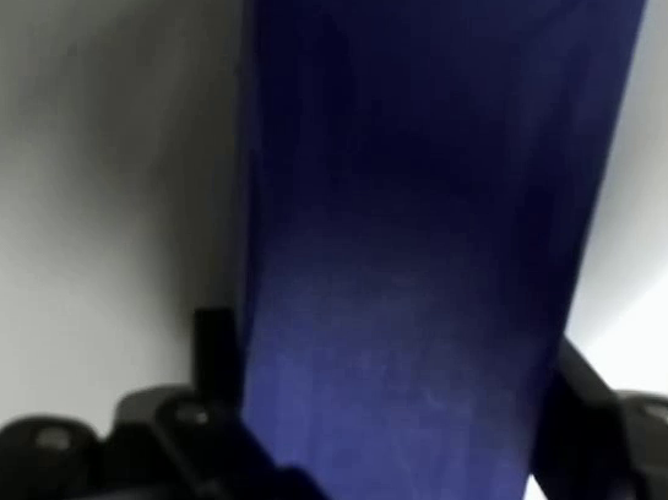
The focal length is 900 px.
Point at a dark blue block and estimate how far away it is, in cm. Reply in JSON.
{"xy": [440, 189], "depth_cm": 13.1}
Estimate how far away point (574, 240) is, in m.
0.13
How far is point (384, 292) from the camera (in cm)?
13.7
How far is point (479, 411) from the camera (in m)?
0.15
